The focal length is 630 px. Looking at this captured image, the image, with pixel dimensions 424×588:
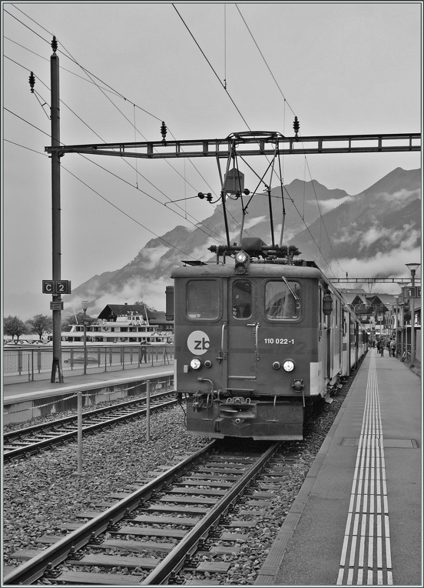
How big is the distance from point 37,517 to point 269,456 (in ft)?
13.7

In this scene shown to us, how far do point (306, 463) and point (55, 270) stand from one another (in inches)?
521

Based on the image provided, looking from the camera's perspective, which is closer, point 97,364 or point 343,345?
point 343,345

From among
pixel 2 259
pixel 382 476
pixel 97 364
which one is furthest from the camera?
pixel 97 364

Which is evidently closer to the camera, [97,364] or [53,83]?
[53,83]

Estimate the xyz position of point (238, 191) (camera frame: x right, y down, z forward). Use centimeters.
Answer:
(62, -242, 1483)

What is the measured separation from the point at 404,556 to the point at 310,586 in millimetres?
1071

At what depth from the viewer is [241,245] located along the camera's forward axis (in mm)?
11219

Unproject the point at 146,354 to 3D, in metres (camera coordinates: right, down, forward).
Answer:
(-3.41, 3.16, 32.75)

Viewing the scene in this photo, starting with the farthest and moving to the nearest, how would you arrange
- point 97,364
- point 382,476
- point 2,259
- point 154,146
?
point 97,364 > point 154,146 > point 382,476 > point 2,259

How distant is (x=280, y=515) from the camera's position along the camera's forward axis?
22.5 feet

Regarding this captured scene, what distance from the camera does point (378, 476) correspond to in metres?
8.02

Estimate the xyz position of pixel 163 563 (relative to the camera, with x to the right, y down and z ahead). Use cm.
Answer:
(-40, 222, 519)

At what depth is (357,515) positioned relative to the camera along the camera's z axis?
6.32 metres

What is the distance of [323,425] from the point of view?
13766mm

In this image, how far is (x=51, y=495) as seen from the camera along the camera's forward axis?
7.82 m

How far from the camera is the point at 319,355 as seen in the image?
10.6 meters

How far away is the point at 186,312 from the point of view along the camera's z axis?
10.5 metres

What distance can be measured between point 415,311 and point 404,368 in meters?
4.61

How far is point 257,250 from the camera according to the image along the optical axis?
37.1ft

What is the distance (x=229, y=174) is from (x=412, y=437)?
9617 millimetres

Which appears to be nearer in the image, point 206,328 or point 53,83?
point 206,328

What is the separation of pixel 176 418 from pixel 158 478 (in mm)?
6665
